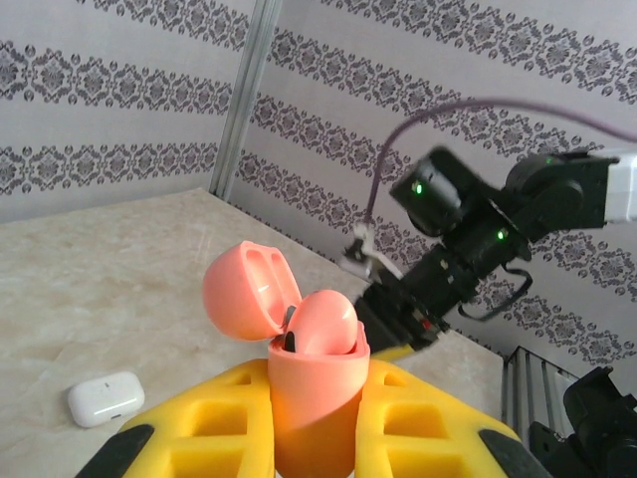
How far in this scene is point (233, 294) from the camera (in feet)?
0.25

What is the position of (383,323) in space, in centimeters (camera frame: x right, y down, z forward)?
(6.7, 7.5, 36.3)

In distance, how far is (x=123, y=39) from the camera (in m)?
0.59

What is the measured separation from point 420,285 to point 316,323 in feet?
1.02

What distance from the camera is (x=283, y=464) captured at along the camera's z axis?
0.253 ft

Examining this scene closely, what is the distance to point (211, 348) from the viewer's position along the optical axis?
1.540ft

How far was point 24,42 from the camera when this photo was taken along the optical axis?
0.48 meters

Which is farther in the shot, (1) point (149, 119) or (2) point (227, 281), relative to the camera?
(1) point (149, 119)

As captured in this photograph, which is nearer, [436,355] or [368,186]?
[436,355]

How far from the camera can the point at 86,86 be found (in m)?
0.57

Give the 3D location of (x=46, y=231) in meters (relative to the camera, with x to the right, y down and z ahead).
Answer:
(-0.384, -0.015, 0.560)

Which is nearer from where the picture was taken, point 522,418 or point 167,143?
point 522,418

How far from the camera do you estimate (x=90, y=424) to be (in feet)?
1.08

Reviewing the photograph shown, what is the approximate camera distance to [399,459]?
59 millimetres

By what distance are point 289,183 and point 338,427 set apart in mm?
823

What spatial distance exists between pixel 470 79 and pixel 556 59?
12.8cm

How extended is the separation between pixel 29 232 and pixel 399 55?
2.191ft
